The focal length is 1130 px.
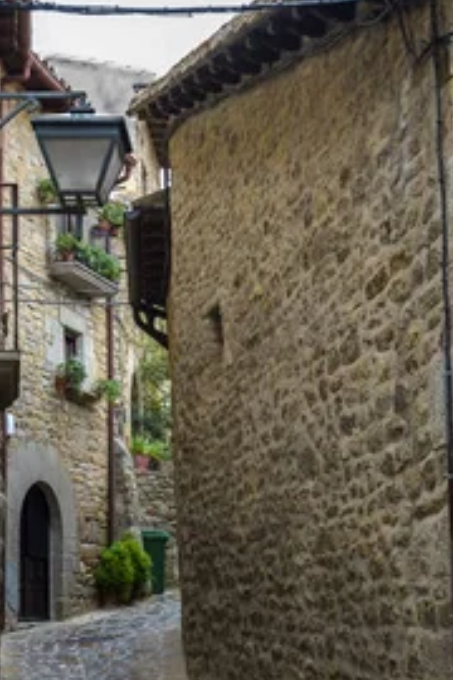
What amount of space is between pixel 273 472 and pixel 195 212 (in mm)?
2779

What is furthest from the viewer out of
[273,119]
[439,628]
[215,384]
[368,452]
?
[215,384]

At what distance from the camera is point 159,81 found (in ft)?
30.3

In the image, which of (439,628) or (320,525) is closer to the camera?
(439,628)

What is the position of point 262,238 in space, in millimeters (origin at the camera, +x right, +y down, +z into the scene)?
(248, -693, 8009)

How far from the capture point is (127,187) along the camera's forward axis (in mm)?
19816

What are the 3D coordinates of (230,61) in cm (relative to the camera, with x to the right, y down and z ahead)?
(2, -187, 800)

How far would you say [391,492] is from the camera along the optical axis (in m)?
5.70

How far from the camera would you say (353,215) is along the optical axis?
6401mm

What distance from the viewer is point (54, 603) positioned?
15.1 meters

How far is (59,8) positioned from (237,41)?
2762 millimetres

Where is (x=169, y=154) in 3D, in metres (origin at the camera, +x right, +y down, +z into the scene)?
(-0.52, -1.63, 10.39)

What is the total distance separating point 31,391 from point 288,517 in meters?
8.44

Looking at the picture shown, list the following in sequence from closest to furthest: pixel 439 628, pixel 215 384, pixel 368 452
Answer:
pixel 439 628
pixel 368 452
pixel 215 384

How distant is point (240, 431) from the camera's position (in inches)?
338

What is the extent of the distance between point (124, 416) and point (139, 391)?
2.23 meters

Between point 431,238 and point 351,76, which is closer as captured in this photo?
point 431,238

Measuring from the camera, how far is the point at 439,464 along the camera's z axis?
202 inches

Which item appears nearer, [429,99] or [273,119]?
[429,99]

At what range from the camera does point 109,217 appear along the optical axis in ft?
58.5

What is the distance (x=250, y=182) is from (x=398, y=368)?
9.58 ft

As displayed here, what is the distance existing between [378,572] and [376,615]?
0.76 feet

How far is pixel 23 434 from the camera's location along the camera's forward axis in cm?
1482
